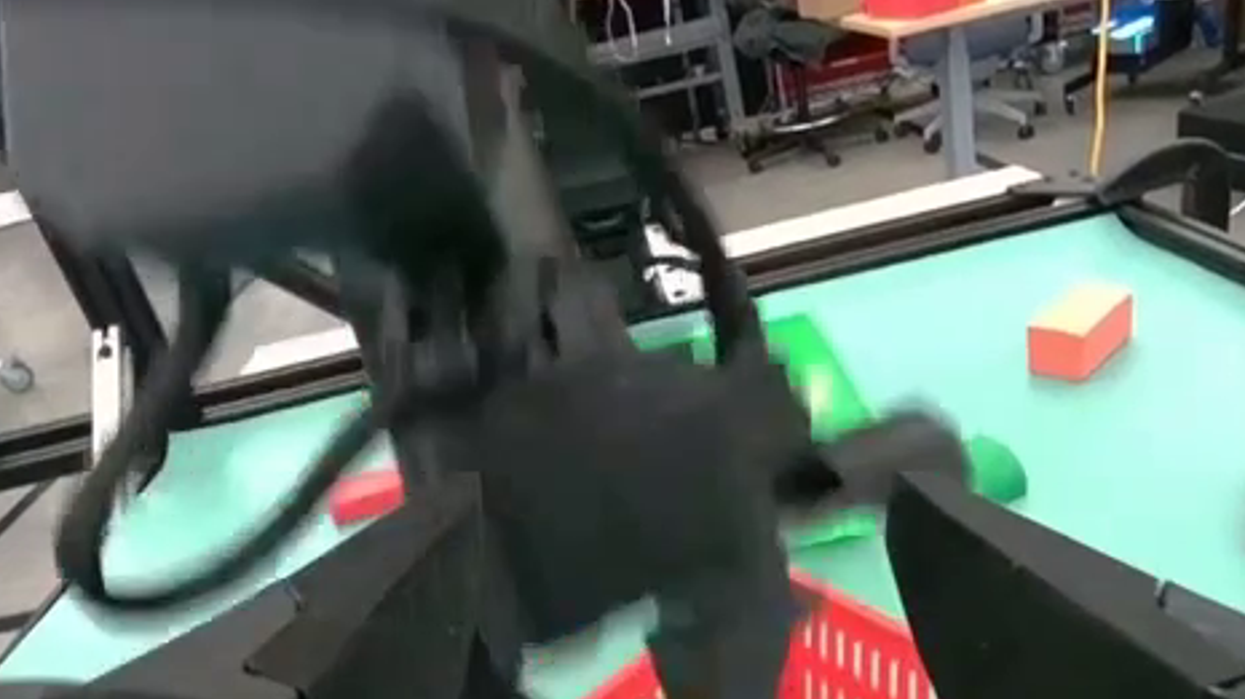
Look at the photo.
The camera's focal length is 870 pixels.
**Looking at the picture, what's the actual width of the salmon-pink rounded block located at x=1083, y=330? Tell me briefly.**
Roughly 0.040 m.

**How long is the salmon-pink rounded block located at x=1083, y=330, measured along its longest visible side? Tell me briefly.**
I make the salmon-pink rounded block located at x=1083, y=330 about 0.066 m.

**Tell me how far into the scene the salmon-pink rounded block located at x=1083, y=330 sits, measured from the camera. Tell me briefly.**
Roughly 0.450 m from the viewpoint.

